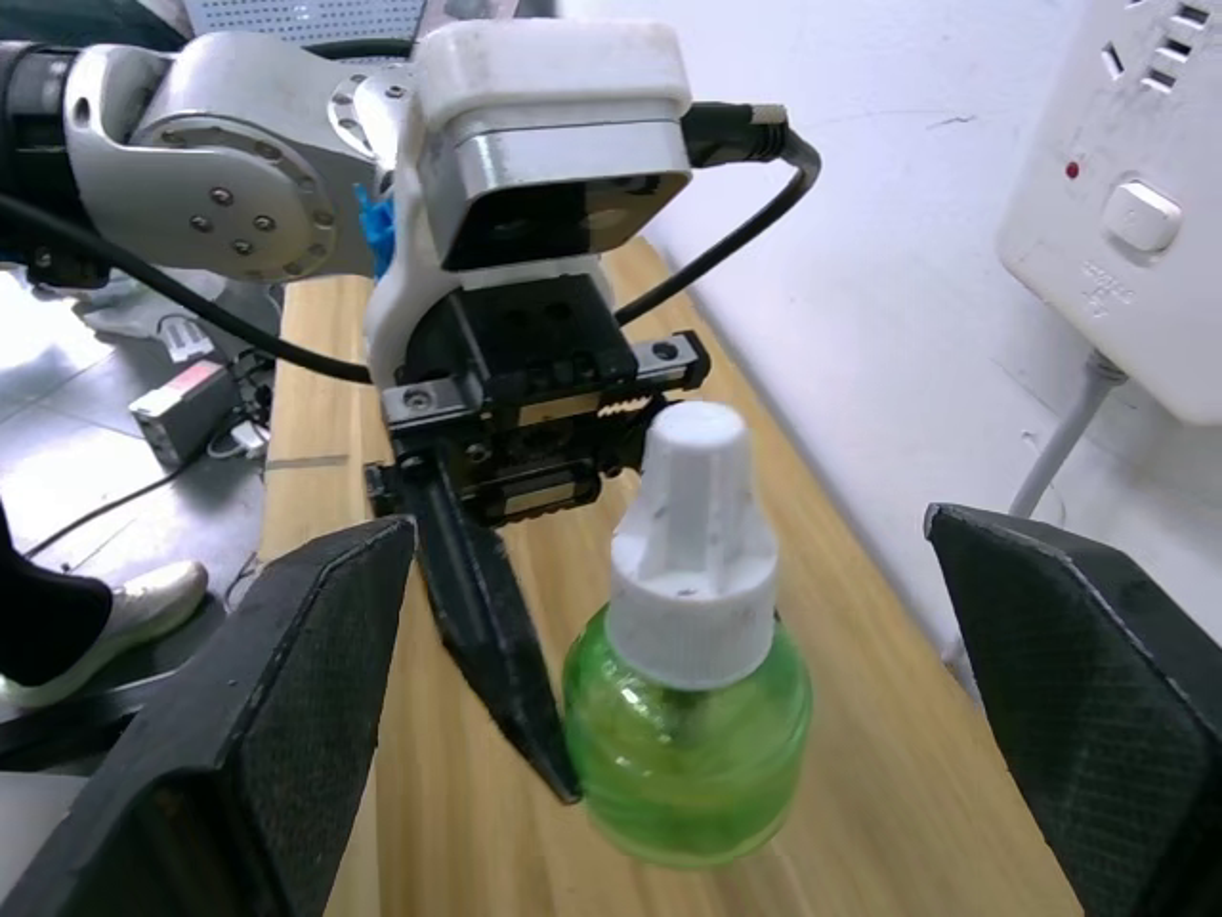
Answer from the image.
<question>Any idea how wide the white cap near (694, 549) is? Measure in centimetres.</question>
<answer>2.5 centimeters</answer>
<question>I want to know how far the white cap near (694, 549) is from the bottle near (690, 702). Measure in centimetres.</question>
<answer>3.0 centimeters</answer>
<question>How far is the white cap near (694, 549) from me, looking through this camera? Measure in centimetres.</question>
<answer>11.0 centimeters</answer>
